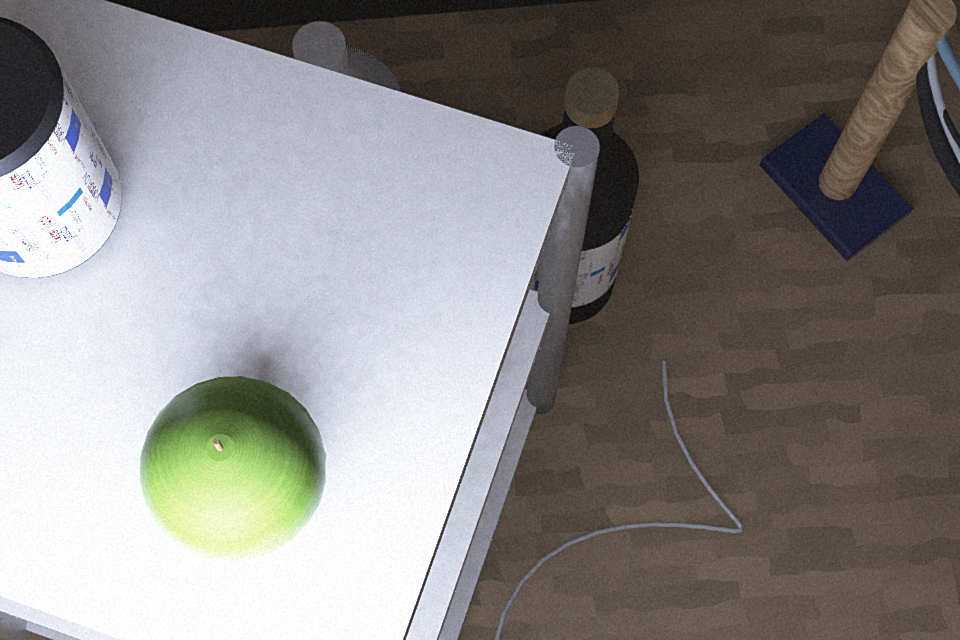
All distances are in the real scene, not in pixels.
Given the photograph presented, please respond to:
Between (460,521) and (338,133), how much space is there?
0.842 feet

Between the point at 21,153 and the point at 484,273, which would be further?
the point at 484,273

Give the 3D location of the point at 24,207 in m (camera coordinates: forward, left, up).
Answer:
(0.604, 0.183, 0.045)

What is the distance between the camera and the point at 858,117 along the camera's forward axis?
102.9 centimetres

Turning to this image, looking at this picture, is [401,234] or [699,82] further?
[699,82]

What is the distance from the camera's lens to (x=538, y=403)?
1.074 metres

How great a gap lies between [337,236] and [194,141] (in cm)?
8.3

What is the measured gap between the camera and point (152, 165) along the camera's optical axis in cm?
69.3

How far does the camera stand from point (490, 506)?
106.2 cm

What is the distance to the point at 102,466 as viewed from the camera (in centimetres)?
64.7

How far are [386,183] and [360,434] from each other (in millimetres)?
119

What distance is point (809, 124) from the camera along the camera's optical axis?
3.812ft

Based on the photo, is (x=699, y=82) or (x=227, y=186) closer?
(x=227, y=186)

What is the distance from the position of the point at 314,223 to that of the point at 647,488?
1.557 feet

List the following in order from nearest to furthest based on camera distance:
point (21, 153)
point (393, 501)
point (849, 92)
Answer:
1. point (21, 153)
2. point (393, 501)
3. point (849, 92)

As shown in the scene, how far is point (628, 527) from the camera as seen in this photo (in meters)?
1.070

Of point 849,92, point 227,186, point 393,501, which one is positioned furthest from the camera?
point 849,92

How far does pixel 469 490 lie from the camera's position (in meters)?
0.855

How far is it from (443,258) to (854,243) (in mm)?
541

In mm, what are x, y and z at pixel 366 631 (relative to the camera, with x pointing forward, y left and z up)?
(624, 47, -129)

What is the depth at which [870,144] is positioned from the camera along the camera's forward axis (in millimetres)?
1048

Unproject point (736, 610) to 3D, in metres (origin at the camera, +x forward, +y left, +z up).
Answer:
(1.055, -0.180, -0.204)

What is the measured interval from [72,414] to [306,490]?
128 mm
